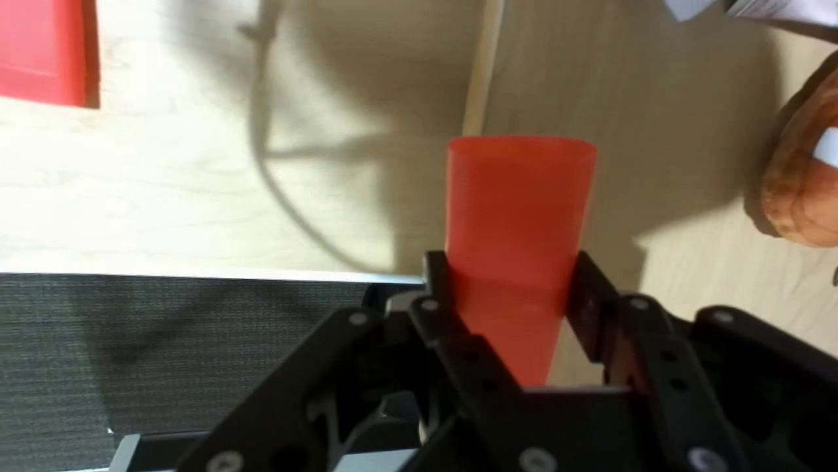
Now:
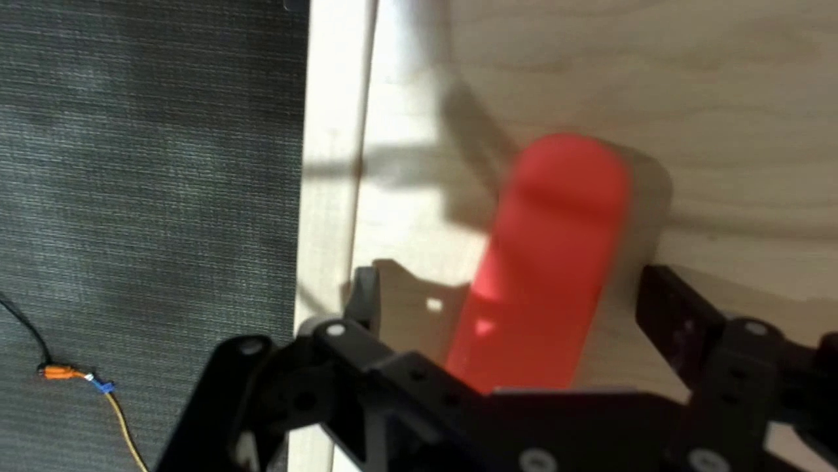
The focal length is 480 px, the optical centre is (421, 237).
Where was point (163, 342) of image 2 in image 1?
out of view
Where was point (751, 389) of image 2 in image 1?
on the gripper
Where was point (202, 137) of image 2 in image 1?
out of view
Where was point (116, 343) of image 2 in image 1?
out of view
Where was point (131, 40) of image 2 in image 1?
out of view
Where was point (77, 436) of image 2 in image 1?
out of view
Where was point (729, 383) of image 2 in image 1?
on the gripper
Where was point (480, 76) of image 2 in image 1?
out of view
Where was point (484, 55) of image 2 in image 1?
out of view
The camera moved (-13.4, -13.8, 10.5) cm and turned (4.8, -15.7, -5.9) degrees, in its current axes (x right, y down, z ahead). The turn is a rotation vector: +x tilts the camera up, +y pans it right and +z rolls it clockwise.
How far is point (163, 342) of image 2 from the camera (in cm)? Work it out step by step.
In image 1: out of view, so can't triangulate
Depth ≈ 105.3 cm
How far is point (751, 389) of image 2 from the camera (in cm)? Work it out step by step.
In image 1: it moves with the camera, so can't triangulate
Depth ≈ 8.8 cm
